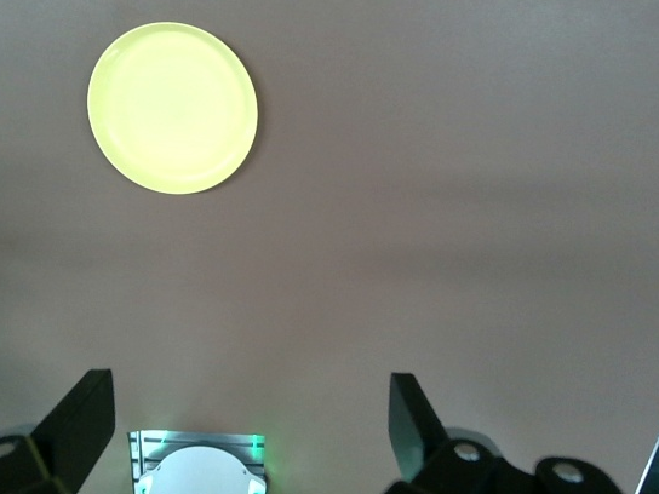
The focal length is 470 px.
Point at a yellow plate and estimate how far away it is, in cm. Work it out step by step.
Pixel: (172, 105)
Endpoints: (172, 23), (172, 193)
Apparent size = 193 − 23 = 170 px
Actual size ≈ 18.6 cm
Depth = focal length × actual size / apparent size = 470 × 18.6 / 170 = 51.4 cm
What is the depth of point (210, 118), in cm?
52.8
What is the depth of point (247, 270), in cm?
59.4
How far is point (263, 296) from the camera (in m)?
0.606
